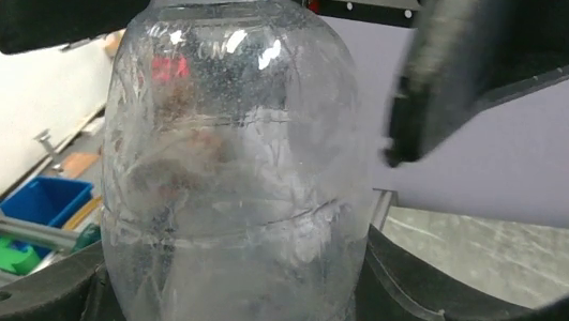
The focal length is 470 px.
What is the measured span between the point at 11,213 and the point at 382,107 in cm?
147.8

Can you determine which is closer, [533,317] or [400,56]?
[533,317]

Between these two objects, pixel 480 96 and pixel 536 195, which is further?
pixel 536 195

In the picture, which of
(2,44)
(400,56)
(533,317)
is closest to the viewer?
(533,317)

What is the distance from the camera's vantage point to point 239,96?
77 millimetres

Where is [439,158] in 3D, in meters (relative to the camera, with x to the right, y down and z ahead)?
(0.257, -0.003, 0.779)

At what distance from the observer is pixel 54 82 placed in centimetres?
280.4

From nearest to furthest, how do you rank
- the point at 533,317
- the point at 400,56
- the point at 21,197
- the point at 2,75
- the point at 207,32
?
the point at 533,317, the point at 207,32, the point at 400,56, the point at 21,197, the point at 2,75

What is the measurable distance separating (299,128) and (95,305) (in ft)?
0.15

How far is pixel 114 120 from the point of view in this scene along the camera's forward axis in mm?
82

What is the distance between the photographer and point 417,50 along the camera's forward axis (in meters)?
0.06

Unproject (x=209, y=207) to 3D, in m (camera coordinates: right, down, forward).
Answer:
(-0.012, 0.008, 0.076)

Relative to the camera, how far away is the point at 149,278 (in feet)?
0.26

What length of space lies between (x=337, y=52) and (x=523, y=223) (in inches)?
30.96

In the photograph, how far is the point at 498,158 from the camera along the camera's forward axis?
2.405 feet

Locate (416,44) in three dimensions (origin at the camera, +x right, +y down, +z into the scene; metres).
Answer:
(0.017, -0.015, 0.062)

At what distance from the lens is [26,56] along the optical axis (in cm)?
260.9

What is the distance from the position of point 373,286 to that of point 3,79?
9.539 feet

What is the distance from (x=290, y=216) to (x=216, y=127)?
20mm

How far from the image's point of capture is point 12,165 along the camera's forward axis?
8.493ft

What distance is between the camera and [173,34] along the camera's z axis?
7.9 centimetres

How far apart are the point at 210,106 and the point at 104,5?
6.7 cm

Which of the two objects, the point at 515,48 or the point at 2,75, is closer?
the point at 515,48
